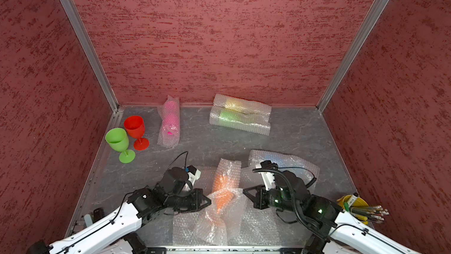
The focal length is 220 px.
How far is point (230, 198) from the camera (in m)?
0.76
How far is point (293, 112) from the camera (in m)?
1.22
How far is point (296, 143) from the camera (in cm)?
108.3
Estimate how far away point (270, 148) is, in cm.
105.5
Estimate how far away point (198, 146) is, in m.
1.06
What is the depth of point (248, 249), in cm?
79.1
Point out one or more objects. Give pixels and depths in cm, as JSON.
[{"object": "red wine glass", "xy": [135, 125], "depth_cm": 95.5}, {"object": "pink glass in bubble wrap", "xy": [169, 128], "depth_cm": 103.2}, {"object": "yellow glass in bubble wrap", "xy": [244, 106], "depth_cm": 112.7}]
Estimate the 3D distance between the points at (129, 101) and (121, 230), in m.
0.89
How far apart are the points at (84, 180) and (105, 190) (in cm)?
15.2
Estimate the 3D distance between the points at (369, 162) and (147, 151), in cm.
98.2
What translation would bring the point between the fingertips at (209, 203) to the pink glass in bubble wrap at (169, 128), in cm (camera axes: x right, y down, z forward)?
-19.2, -25.9, 28.4
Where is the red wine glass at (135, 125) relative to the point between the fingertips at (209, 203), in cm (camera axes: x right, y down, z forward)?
-33.0, -27.0, 20.6
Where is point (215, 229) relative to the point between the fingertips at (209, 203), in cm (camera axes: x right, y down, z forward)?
1.9, 7.1, -4.4
